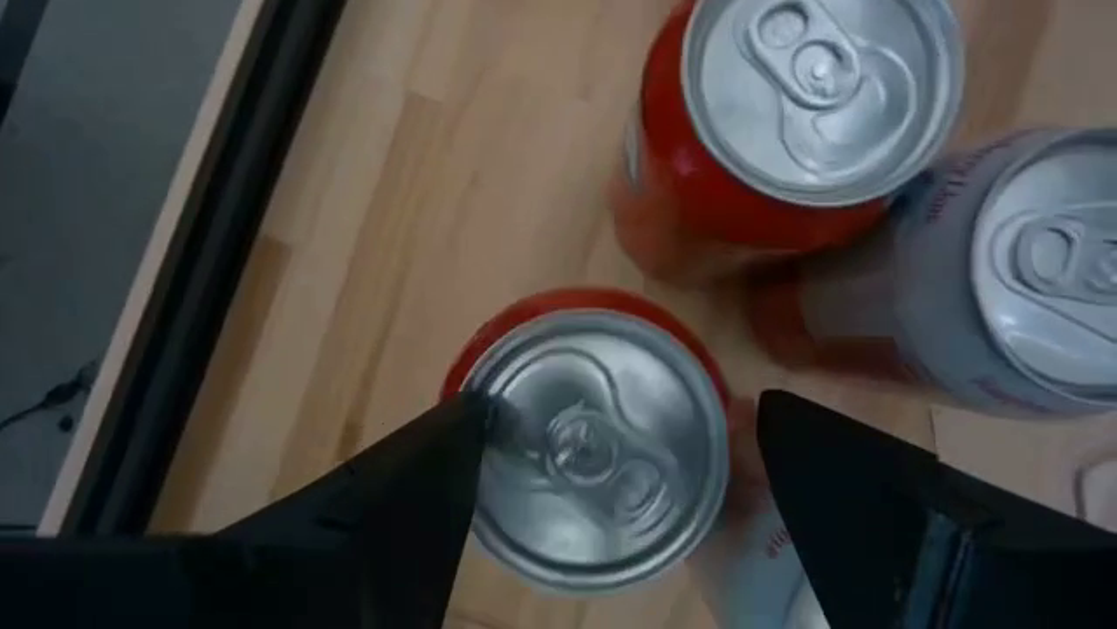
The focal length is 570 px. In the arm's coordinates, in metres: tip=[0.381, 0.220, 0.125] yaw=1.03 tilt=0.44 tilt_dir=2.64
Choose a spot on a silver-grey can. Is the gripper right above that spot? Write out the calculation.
Silver-grey can: pixel (606, 453)
Where the gripper would land: (614, 418)
Error right in the picture ~ -0.002 m
Error up in the picture ~ -0.007 m
Picture right, in the arm's axes = (cos(yaw), sin(yaw)) = (cos(1.03), sin(1.03)) = (0.515, 0.857)
Picture up, in the arm's axes = (-sin(yaw), cos(yaw)) = (-0.857, 0.515)
Move = error right * picture right + error up * picture up = -0.002 * (0.515, 0.857) + (-0.007) * (-0.857, 0.515) = (0.005, -0.005) m
Goal = tip + move = (0.381, 0.220) + (0.005, -0.005) = (0.386, 0.215) m
Length of the move = sqrt(0.005**2 + (-0.005)**2) = 0.007 m
Lined up (within 0.02 m)? 0.007 < 0.02, so yes
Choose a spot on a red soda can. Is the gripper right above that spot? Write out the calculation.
Red soda can: pixel (800, 93)
Where the gripper would land: (614, 418)
Error right in the picture ~ 0.036 m
Error up in the picture ~ 0.061 m
Picture right, in the arm's axes = (cos(yaw), sin(yaw)) = (cos(1.03), sin(1.03)) = (0.515, 0.857)
Picture up, in the arm's axes = (-sin(yaw), cos(yaw)) = (-0.857, 0.515)
Move = error right * picture right + error up * picture up = 0.036 * (0.515, 0.857) + 0.061 * (-0.857, 0.515) = (-0.034, 0.062) m
Goal = tip + move = (0.381, 0.220) + (-0.034, 0.062) = (0.347, 0.282) m
Length of the move = sqrt((-0.034)**2 + 0.062**2) = 0.071 m
Lined up (within 0.02 m)? 0.071 >= 0.02, so no
